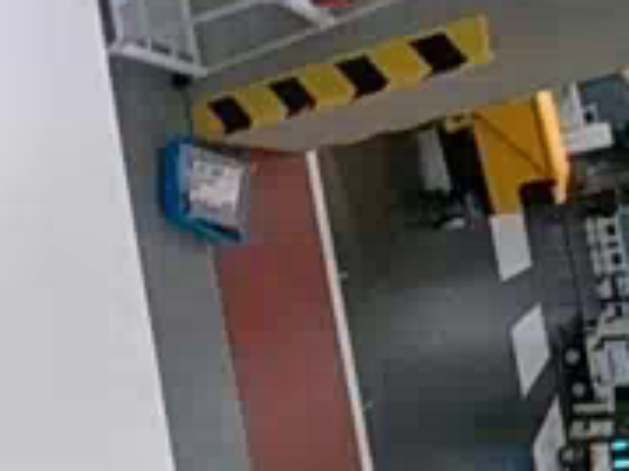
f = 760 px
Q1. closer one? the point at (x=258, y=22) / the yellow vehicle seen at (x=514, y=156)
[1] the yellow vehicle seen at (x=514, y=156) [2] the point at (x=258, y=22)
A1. 2

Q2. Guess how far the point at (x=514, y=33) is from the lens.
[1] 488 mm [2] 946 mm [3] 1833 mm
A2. 3

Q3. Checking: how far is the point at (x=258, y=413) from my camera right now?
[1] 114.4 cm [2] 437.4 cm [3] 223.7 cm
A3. 3

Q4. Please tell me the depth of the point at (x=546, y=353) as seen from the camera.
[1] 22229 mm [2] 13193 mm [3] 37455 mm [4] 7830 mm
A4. 4

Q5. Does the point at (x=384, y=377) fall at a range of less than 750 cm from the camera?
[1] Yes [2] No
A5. 1

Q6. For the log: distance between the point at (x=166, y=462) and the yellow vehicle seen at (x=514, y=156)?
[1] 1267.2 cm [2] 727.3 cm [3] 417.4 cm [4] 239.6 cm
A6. 3

